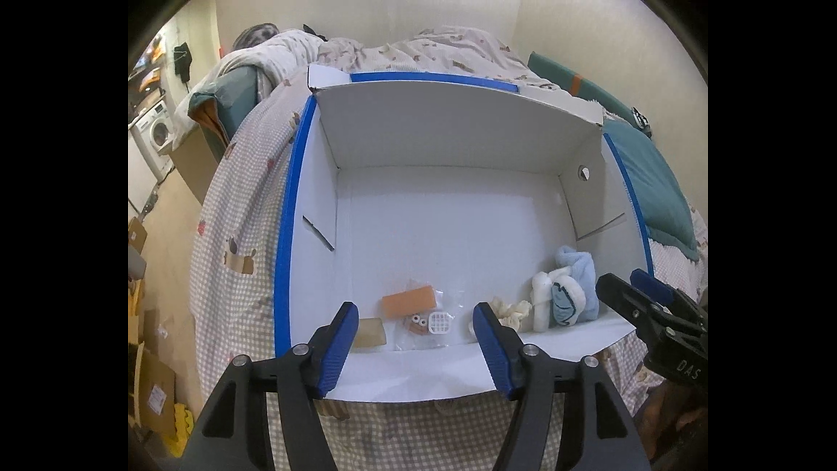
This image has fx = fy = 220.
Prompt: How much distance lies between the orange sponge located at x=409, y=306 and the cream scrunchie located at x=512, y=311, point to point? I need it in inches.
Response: 4.1 inches

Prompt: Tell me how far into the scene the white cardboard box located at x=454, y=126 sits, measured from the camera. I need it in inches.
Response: 8.3 inches

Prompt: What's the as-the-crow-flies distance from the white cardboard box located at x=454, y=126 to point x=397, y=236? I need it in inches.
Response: 5.3 inches

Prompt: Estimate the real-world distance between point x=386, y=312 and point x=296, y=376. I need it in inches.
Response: 5.9 inches

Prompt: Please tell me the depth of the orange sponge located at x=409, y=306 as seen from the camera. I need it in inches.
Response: 8.3 inches

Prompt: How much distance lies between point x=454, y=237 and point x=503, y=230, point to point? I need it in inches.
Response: 2.5 inches

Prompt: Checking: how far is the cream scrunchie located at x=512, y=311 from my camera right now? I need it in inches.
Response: 8.0 inches

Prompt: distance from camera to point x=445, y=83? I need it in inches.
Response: 6.2 inches

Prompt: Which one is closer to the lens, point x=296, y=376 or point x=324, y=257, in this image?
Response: point x=296, y=376

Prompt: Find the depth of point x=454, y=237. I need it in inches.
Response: 9.8 inches

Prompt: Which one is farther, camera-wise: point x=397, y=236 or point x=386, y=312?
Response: point x=397, y=236

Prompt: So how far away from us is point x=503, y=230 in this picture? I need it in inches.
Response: 10.1 inches

